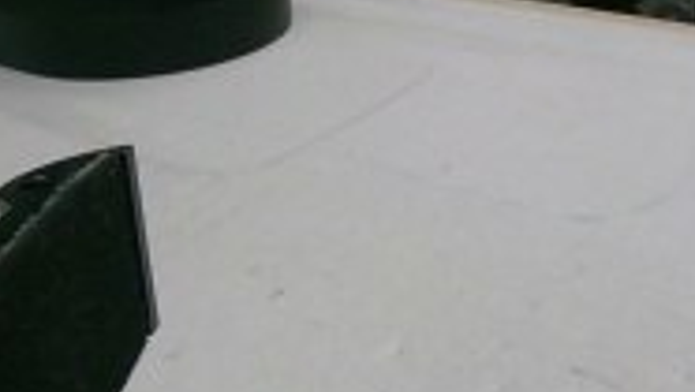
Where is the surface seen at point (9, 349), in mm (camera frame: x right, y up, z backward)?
(-26, -12, -69)

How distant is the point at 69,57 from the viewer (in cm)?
38.9

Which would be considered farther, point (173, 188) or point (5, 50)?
point (5, 50)

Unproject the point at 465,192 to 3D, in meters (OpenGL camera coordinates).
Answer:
(0.040, 0.001, -0.271)

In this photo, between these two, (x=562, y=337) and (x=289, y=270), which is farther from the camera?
(x=289, y=270)

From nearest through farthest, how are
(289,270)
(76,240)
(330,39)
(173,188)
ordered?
(76,240), (289,270), (173,188), (330,39)

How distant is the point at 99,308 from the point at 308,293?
14.6 centimetres

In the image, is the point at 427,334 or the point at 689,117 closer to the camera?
the point at 427,334

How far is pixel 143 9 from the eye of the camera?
1.614 feet

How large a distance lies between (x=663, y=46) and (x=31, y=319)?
0.37m

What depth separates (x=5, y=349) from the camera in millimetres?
68

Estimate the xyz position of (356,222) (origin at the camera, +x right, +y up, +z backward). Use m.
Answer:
(0.004, -0.008, -0.259)

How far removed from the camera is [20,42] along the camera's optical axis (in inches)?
15.65

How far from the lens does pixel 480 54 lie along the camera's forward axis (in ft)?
1.27

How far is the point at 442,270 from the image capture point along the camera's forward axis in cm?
23.2

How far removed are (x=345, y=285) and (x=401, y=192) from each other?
5.5 cm

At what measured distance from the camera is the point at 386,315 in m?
0.22

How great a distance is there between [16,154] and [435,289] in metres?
0.18

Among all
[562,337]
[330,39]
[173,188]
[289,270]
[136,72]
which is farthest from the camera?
[330,39]

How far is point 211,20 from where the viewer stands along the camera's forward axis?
0.39 meters

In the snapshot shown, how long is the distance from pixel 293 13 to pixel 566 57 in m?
0.17

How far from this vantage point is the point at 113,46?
38.4cm

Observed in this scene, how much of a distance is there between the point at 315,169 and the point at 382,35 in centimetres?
15.3
